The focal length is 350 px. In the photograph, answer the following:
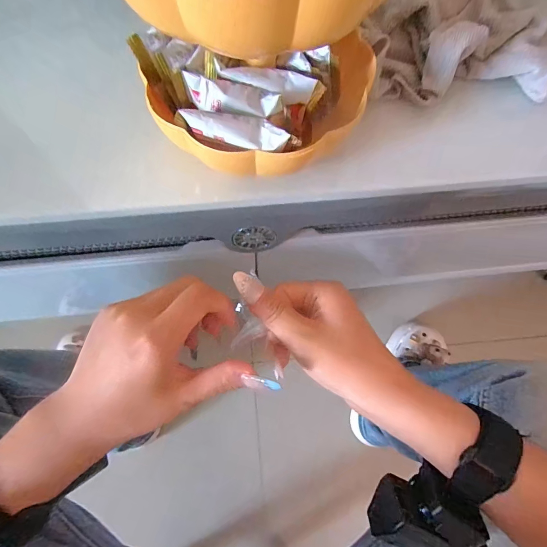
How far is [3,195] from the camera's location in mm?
1226

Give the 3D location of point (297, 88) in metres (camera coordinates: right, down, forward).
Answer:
(0.018, -0.138, 0.263)

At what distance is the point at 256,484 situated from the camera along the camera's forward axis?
666mm

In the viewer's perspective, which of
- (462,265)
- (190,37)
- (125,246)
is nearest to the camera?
(190,37)

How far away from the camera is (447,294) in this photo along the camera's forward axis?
830 mm

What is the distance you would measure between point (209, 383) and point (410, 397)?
11.9cm

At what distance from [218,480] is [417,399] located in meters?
0.589

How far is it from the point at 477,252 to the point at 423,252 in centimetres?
10.1

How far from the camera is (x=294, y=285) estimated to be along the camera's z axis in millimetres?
249

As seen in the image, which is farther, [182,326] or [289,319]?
[289,319]

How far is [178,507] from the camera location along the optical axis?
64.2 cm

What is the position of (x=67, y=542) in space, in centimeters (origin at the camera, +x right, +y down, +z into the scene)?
(-16.5, 21.5, 28.3)

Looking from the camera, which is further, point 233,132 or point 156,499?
point 156,499

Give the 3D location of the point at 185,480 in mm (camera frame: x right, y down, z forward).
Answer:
(-164, 385, 659)

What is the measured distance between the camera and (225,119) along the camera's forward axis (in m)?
0.244

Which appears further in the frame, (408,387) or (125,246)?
(125,246)

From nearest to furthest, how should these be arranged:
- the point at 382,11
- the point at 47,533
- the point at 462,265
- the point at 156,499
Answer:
the point at 47,533, the point at 382,11, the point at 156,499, the point at 462,265

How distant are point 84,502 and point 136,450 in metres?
0.105

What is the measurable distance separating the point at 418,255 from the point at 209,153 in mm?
614

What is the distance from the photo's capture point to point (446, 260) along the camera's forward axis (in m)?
0.752

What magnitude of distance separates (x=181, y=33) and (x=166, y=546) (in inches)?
29.68

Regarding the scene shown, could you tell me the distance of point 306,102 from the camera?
0.881 ft

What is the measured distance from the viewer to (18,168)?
1260mm
